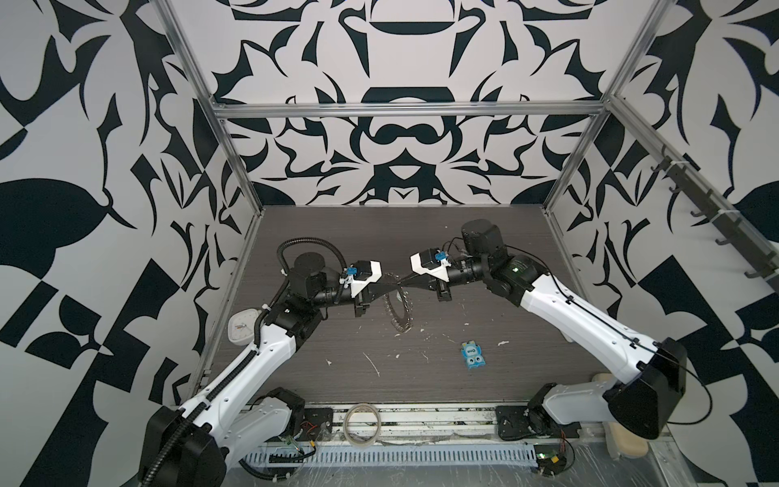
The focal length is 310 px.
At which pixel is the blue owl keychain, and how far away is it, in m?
(472, 353), 0.850 m
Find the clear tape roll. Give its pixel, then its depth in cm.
(358, 444), 71.3 cm
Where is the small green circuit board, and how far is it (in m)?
(548, 457), 0.721 m
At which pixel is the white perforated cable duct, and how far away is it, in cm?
(325, 455), 71.7 cm
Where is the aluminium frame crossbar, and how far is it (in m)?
(218, 109), 0.928 m
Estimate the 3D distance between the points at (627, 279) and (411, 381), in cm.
67.2
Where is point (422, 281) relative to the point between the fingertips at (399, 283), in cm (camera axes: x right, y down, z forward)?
4.5, -1.2, -4.1
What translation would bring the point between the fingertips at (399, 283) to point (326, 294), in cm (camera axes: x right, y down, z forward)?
-14.8, 1.5, -4.4
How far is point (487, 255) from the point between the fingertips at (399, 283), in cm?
19.6
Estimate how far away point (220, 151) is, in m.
1.03
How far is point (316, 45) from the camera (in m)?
0.82
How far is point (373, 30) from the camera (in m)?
0.80
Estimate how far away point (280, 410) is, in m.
0.62
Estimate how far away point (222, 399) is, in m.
0.43
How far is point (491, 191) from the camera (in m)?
1.23
